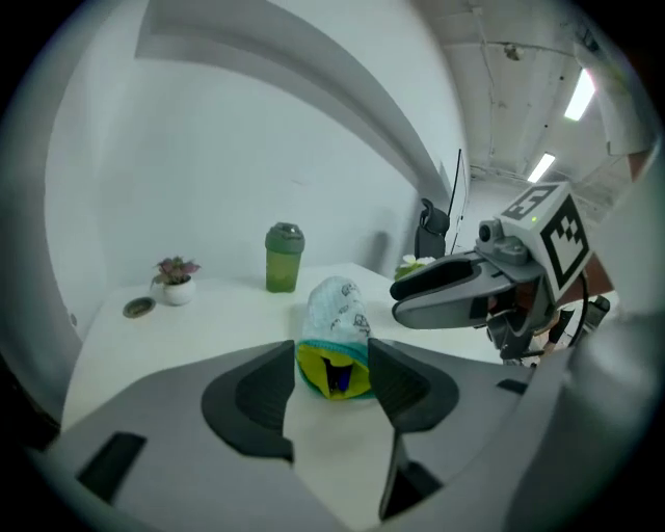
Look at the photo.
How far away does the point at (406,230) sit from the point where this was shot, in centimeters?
The camera is 124.3 centimeters from the point at (406,230).
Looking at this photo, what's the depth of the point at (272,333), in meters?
I'd estimate 0.231 meters.
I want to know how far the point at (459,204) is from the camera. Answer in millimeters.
Somewhere near 1336 millimeters.
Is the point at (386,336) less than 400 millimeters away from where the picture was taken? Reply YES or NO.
YES
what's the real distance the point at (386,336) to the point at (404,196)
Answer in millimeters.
1086 millimeters
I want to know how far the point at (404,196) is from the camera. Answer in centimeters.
The camera is 104.3 centimeters from the point at (404,196).
